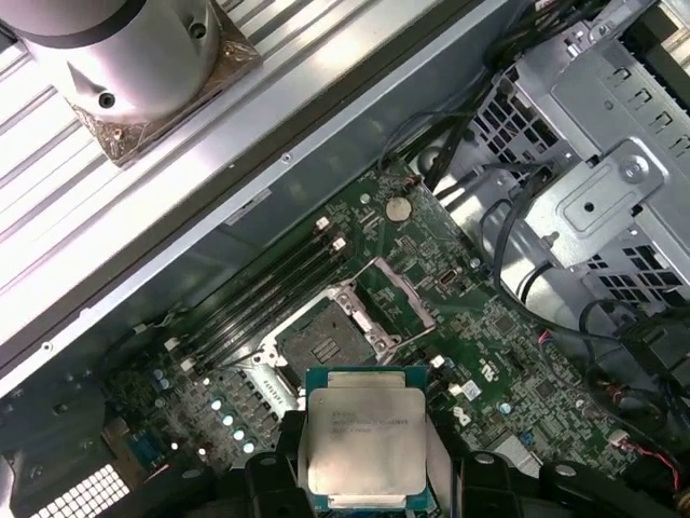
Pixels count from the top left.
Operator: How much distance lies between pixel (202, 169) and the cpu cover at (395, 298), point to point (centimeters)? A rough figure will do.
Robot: around 20cm
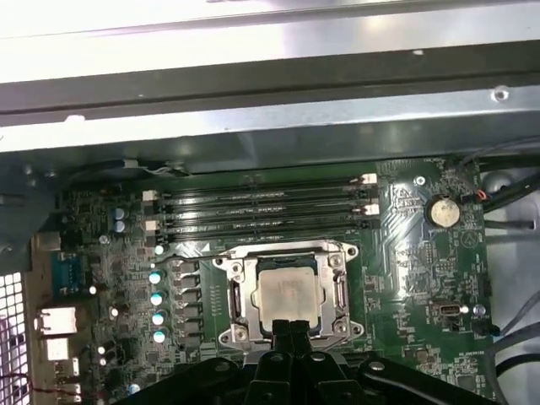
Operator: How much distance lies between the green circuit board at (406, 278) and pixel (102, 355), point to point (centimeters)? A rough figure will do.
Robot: around 22cm
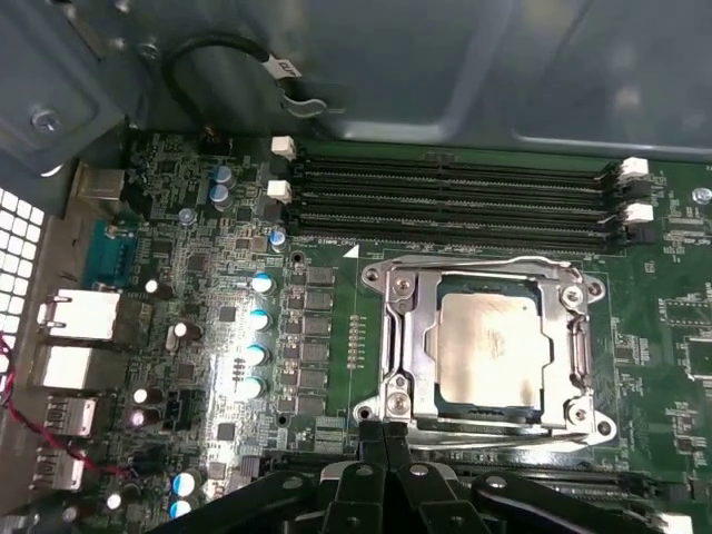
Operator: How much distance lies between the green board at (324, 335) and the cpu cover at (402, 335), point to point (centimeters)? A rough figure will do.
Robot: around 3cm
